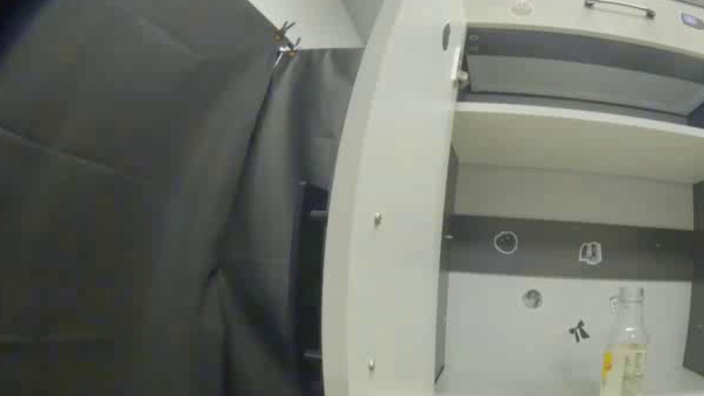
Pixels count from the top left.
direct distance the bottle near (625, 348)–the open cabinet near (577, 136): 36.9 cm
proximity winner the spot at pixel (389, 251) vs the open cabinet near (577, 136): the spot at pixel (389, 251)
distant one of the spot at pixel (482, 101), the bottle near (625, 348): the spot at pixel (482, 101)
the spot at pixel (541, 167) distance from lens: 66.9 cm
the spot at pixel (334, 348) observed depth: 18.4 cm
